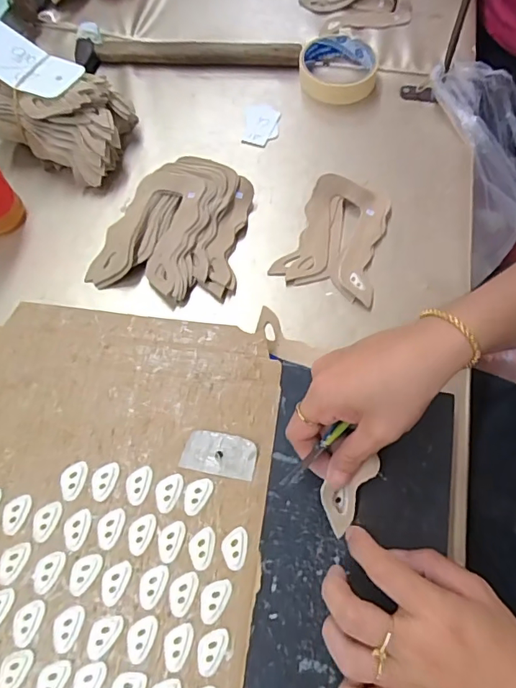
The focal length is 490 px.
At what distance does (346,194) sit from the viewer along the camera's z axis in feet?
1.531

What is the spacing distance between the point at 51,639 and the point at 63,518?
2.77 inches

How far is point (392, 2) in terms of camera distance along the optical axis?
58.6 cm

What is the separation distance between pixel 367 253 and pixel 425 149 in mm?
160

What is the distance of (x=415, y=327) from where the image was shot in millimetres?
313

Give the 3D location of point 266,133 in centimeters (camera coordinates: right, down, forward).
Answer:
(1.0, -22.2, 51.9)

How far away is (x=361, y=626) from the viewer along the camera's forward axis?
261 millimetres

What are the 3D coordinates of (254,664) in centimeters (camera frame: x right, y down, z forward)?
(-0.1, 19.7, 30.4)

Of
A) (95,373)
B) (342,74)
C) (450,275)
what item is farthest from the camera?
(342,74)

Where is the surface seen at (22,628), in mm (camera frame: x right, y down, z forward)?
(-143, 175, 316)

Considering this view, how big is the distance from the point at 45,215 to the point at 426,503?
1.388 feet

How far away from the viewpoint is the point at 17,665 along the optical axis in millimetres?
308

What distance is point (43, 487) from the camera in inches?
13.83

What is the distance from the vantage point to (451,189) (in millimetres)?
485

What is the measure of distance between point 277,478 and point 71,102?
14.57 inches

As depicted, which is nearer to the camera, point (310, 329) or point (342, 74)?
point (310, 329)

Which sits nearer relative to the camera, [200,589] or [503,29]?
[200,589]

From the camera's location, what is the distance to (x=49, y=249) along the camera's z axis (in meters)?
0.467

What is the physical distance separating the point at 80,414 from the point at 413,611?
25.9 centimetres

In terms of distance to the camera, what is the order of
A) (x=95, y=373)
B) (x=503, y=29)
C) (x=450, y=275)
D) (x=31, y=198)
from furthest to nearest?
(x=503, y=29)
(x=31, y=198)
(x=450, y=275)
(x=95, y=373)

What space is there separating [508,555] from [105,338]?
13.76 inches

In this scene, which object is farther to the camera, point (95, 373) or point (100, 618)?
point (95, 373)

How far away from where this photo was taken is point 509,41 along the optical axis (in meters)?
0.687
